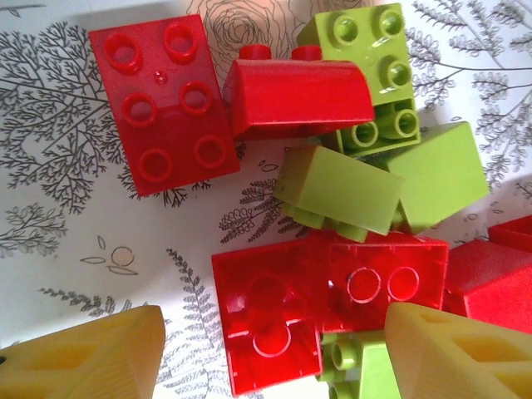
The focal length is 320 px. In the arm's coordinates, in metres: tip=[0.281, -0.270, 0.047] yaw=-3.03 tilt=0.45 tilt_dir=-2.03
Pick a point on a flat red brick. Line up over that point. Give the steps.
Flat red brick: pixel (266, 320)
Spot straight below the gripper: (266, 304)
Error right in the image ≈ 0.000 m
Error up in the image ≈ -0.006 m
Image right, in the arm's axes = (cos(yaw), sin(yaw)) = (cos(-3.03), sin(-3.03)) = (-0.994, -0.111)
Image up, in the arm's axes = (-sin(yaw), cos(yaw)) = (0.111, -0.994)
Move = error right · image right + error up · image up = 0.000 · (-0.994, -0.111) + (-0.006) · (0.111, -0.994) = (-0.001, 0.006) m
New position = tip + move = (0.281, -0.270) + (-0.001, 0.006) = (0.280, -0.264) m
Length of the move = √((-0.001)² + 0.006²) = 0.006 m
Lined up before moving (within 0.02 m)? 0.006 < 0.02, so yes
